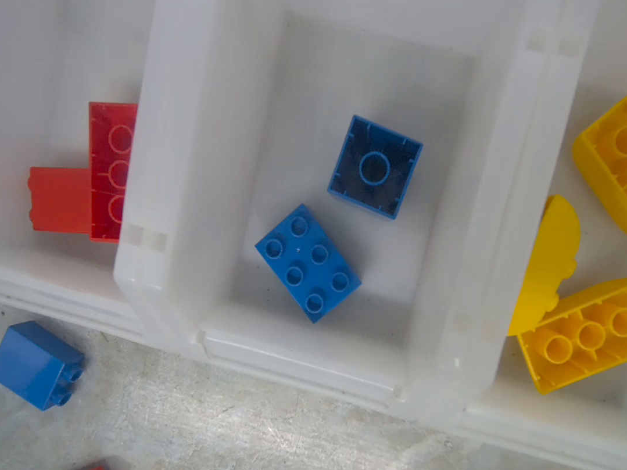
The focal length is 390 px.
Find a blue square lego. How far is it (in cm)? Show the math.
Position in the image: (379, 155)
Edge pixels: (340, 153), (409, 181)
Apparent size = √((409 - 340)² + (181 - 153)²) = 74 px
Actual size ≈ 3.2 cm
Distance = focal length × actual size / apparent size = 390 × 3.2 / 74 = 16.9 cm
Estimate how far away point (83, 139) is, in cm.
21.8
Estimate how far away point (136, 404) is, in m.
0.234
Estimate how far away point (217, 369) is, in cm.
22.9
